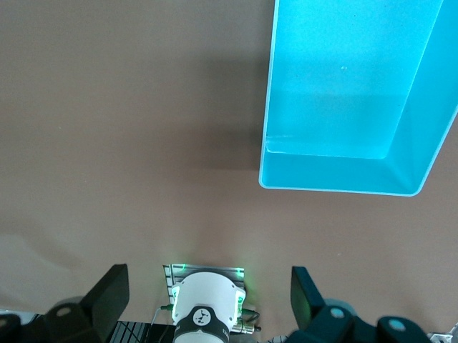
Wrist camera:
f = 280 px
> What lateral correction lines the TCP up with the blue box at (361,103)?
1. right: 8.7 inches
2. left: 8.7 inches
1
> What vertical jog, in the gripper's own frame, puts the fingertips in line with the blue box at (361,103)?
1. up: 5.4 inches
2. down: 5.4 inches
1
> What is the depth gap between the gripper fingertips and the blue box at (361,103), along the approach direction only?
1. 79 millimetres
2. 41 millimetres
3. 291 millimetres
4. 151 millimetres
3
